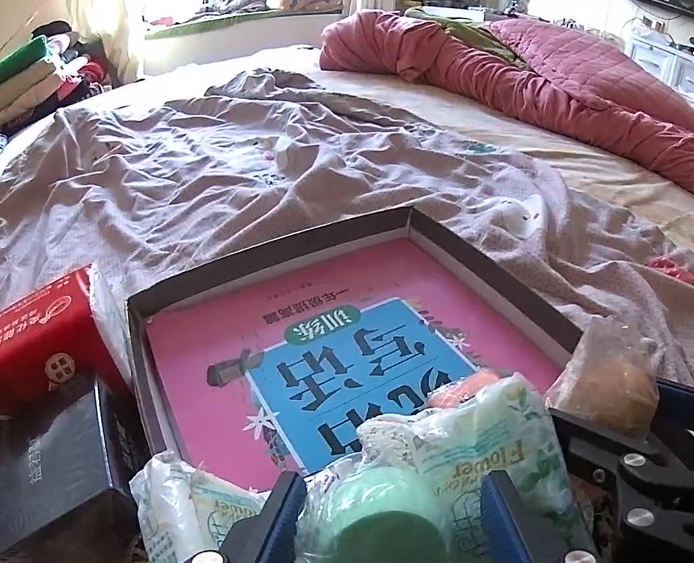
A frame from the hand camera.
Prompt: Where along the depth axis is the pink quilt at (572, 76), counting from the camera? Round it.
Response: 69 cm.

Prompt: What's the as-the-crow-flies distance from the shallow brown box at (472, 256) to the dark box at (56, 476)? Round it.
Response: 27 cm.

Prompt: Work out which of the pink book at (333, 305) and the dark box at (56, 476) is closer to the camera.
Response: The dark box.

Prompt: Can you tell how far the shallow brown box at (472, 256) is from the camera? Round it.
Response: 28 cm.

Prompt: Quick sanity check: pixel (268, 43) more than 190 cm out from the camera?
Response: Yes.

